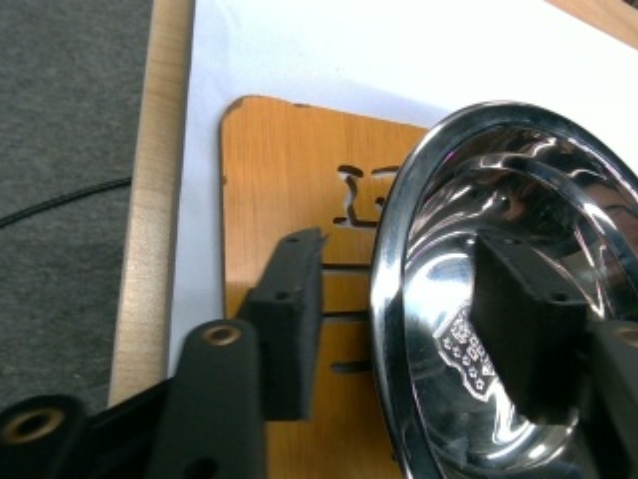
(1) From the camera's point of view, how much farther is the wooden board located at (280, 180) than the point at (629, 416)?
Solution: It's 8.6 cm farther away.
(2) Report the depth value at the point at (230, 150).
Solution: The depth is 13.7 cm.
(3) Judge whether the point at (136, 332) lies more than 7 cm away from the camera. Yes or no?
Solution: yes
